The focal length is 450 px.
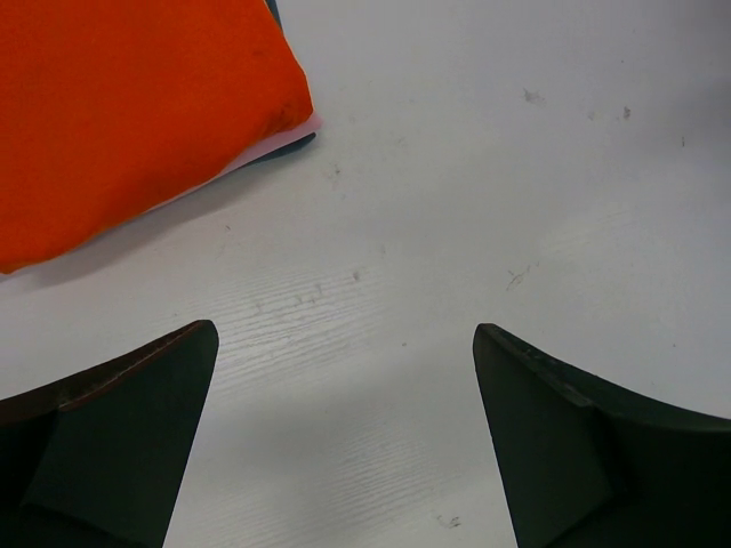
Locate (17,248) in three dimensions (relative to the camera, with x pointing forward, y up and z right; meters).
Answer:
(0.259, 0.020, -0.201)

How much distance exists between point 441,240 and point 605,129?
0.639 ft

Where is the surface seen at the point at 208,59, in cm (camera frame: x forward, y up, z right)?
(27.5, 13.8, -9.4)

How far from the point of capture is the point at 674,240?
388 millimetres

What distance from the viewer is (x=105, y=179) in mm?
264

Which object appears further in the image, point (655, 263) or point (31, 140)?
point (655, 263)

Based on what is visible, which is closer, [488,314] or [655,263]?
[488,314]

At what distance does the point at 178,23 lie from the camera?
27.6 centimetres

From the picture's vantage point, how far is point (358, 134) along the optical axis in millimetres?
364

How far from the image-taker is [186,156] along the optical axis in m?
0.271

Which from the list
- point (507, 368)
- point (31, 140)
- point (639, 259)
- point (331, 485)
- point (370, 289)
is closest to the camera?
point (507, 368)

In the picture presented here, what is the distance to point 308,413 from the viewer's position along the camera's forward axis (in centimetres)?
31.6

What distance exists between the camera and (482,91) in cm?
38.9

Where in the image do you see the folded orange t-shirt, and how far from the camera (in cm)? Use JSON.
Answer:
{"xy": [126, 114], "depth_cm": 26.7}

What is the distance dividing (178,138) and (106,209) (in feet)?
0.200

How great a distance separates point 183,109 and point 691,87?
46.1 centimetres

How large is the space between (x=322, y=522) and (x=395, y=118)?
31.4 centimetres

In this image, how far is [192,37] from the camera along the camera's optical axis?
0.276 meters
